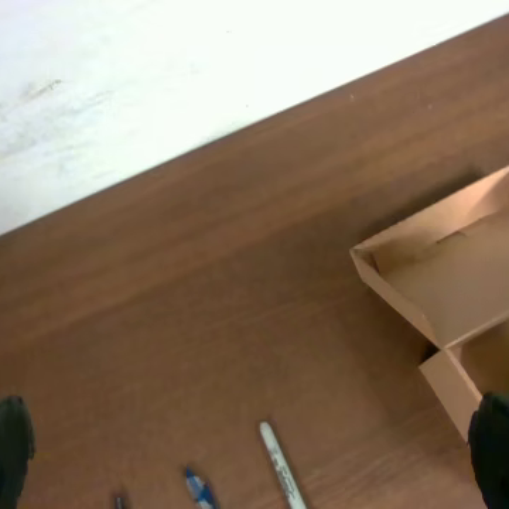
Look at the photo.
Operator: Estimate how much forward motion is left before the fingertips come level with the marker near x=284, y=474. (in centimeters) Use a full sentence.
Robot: In the pointing direction, the distance still to close between the jaws and the marker near x=284, y=474 is 22 centimeters.
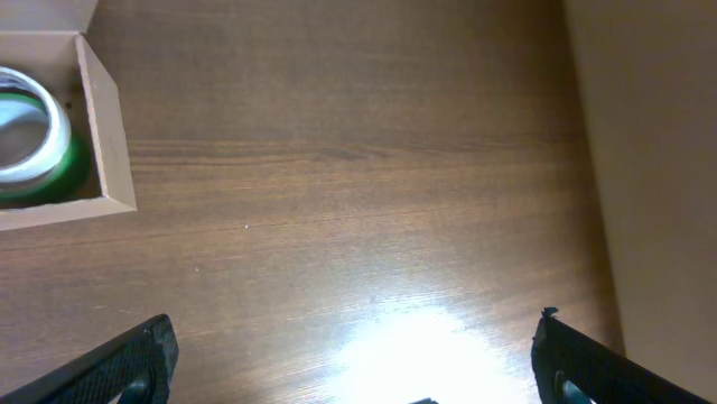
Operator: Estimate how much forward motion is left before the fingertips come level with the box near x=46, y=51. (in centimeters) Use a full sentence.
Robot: In the pointing direction, the distance still to close between the jaws and the box near x=46, y=51 is 26 centimeters.
